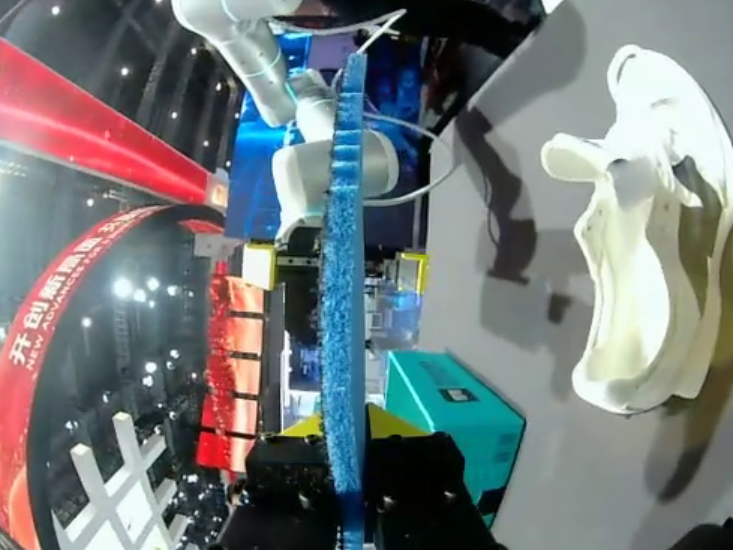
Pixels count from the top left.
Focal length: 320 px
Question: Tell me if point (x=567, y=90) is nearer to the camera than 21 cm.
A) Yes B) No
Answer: B

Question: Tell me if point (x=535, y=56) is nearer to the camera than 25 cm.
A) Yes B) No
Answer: B

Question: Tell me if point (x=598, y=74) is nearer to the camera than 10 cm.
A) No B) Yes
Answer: A

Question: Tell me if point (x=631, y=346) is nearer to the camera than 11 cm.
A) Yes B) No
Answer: B

